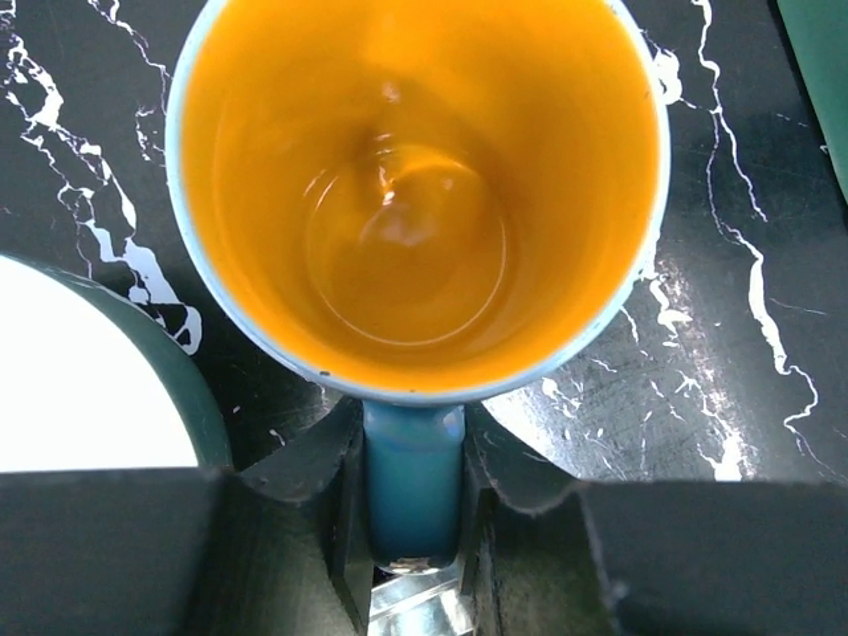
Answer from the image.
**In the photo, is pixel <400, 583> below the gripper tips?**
Yes.

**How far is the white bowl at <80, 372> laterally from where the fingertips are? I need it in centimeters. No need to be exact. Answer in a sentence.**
To line the gripper up with the white bowl at <80, 372>, it needs to move 9 cm to the left.

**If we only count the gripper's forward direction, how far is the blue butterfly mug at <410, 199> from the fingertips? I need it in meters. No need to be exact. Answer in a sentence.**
Along where the gripper points, the separation between its tips and the blue butterfly mug at <410, 199> is 0.04 m.

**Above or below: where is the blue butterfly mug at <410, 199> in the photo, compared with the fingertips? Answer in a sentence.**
In the photo, the blue butterfly mug at <410, 199> is above the fingertips.

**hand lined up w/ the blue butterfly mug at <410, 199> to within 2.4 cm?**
No

